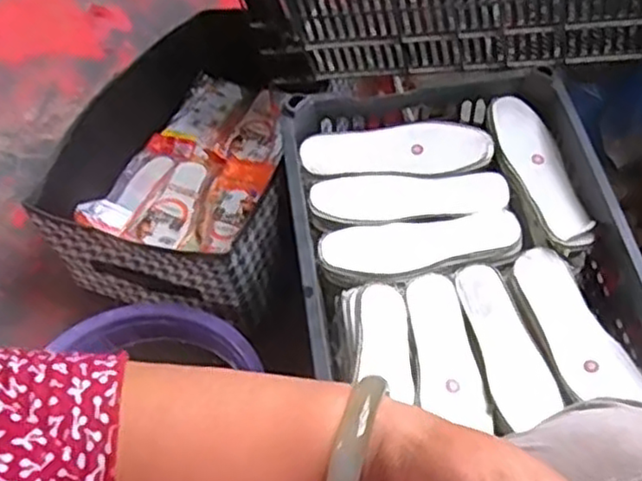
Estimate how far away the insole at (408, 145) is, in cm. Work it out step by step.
Edges: (298, 150), (494, 147)
True size ≈ 23.6 cm
Size in the image = √((494 - 298)² + (150 - 147)²) = 196 px
Focal length ≈ 680 px
Distance from the camera = focal length × true size / size in the image = 680 × 23.6 / 196 = 81.9 cm
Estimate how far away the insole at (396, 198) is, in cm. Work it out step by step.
Edges: (309, 203), (509, 191)
True size ≈ 23.5 cm
Size in the image = √((509 - 309)² + (203 - 191)²) = 200 px
Distance from the camera = focal length × true size / size in the image = 680 × 23.5 / 200 = 79.9 cm
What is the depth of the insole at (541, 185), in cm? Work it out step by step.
Edges: (500, 97), (577, 250)
True size ≈ 20.3 cm
Size in the image = √((577 - 500)² + (250 - 97)²) = 171 px
Distance from the camera = focal length × true size / size in the image = 680 × 20.3 / 171 = 80.7 cm
